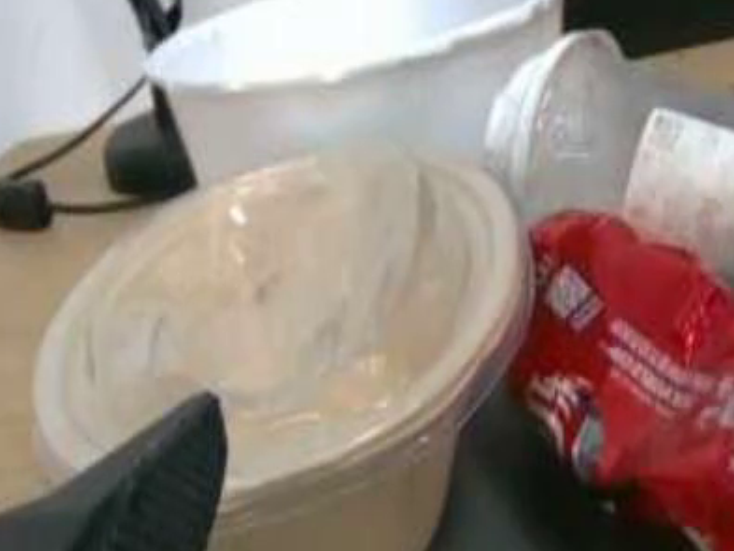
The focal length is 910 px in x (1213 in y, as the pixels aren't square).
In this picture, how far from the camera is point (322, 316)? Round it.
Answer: ~32cm
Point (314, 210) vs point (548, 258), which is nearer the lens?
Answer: Point (548, 258)
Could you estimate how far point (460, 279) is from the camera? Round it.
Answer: ~26cm
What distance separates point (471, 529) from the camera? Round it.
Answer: ~28cm
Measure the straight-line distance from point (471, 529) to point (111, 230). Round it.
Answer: ~41cm
